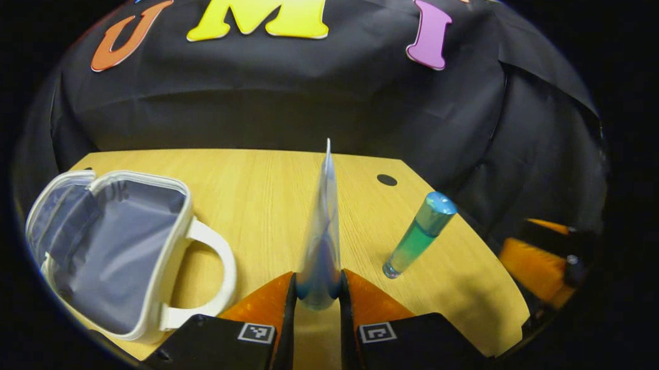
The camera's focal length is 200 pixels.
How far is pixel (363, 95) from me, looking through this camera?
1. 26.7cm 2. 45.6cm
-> 2
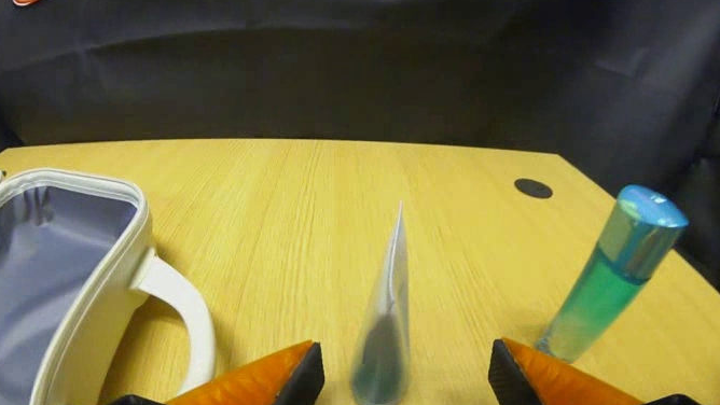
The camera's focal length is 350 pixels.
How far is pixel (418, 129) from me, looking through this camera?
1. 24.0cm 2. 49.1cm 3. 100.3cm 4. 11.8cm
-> 2
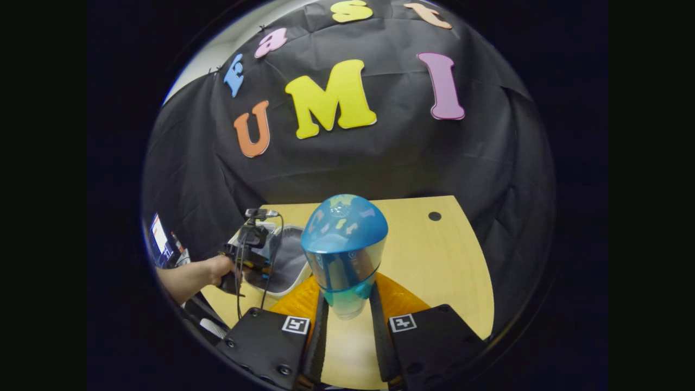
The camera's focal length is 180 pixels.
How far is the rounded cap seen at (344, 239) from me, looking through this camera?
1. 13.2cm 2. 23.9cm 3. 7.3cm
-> 3
